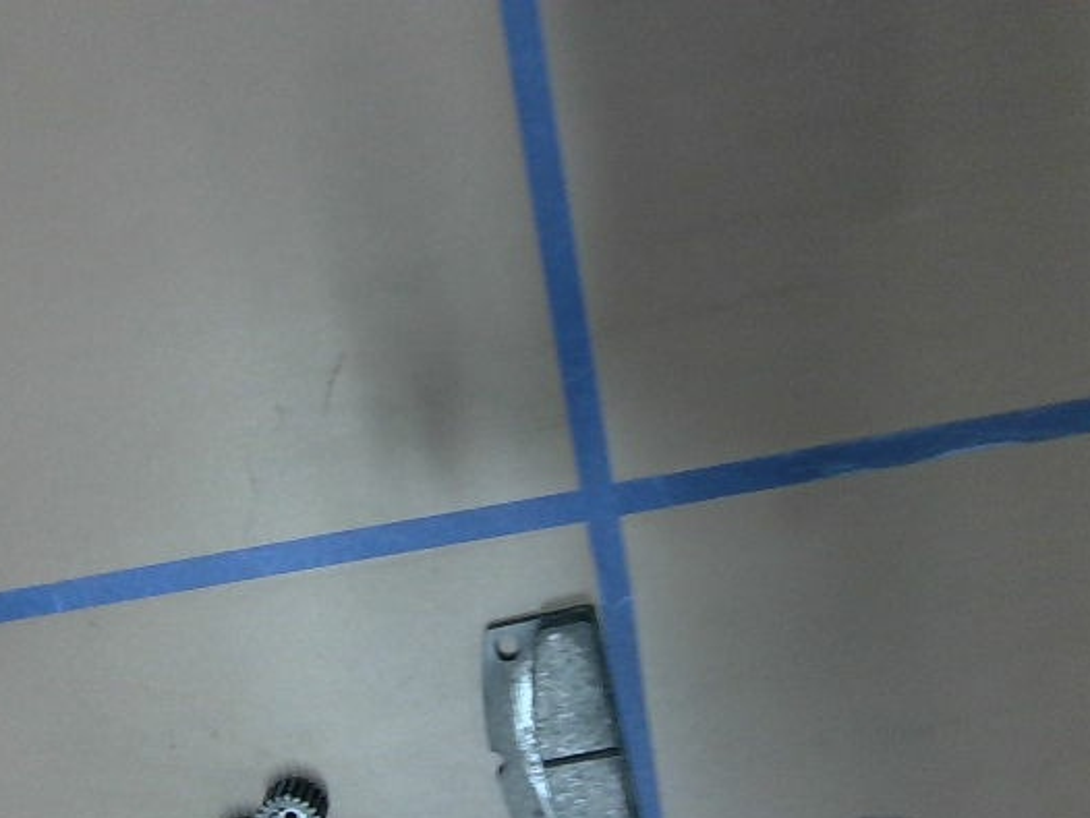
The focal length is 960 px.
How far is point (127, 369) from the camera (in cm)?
28.1
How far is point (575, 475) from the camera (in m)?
0.283
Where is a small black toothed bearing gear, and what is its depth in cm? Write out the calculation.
Location: (293, 816)
Endpoints: (255, 814), (326, 814)
Apparent size = 326 − 255 = 71 px
Physical size ≈ 2.2 cm
Depth = focal length × physical size ÷ apparent size = 960 × 2.2 ÷ 71 = 29.7 cm
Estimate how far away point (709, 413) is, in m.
0.276
